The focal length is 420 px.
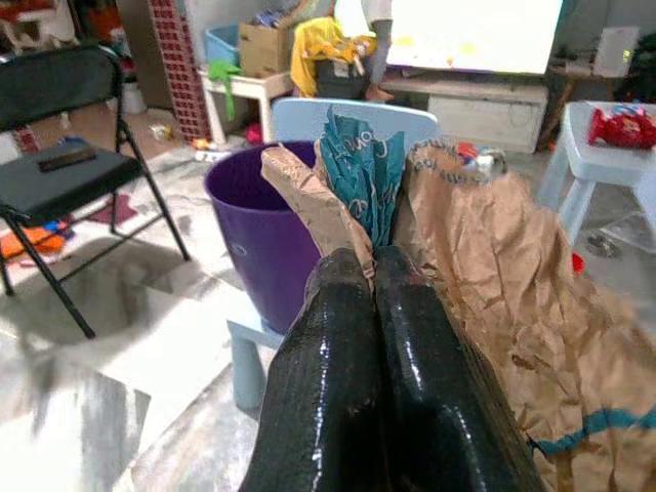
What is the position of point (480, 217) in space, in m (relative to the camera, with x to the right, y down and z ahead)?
(0.043, -0.006, 0.118)

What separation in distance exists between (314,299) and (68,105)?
50.70 inches

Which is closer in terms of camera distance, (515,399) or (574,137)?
(515,399)

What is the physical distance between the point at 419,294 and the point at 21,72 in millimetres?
1167

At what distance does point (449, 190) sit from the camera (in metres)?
0.121

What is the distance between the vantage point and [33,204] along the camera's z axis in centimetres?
104.6

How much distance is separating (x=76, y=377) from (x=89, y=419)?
0.154 m

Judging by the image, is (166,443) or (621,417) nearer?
(621,417)

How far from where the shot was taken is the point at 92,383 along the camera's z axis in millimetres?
1066

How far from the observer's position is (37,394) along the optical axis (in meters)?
1.049

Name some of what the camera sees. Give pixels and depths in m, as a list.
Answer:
- teal wrapper (360, 174): 0.114 m

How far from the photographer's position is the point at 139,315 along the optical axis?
126.3 centimetres

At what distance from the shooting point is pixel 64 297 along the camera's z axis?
112.9 cm

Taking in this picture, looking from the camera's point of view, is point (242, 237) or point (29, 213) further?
point (29, 213)

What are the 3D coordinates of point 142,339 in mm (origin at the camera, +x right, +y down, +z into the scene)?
(-526, 284, 1179)

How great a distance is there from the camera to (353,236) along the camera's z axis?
0.317ft

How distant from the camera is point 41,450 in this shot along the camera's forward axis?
0.930m

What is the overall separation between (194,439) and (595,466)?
39.59 inches
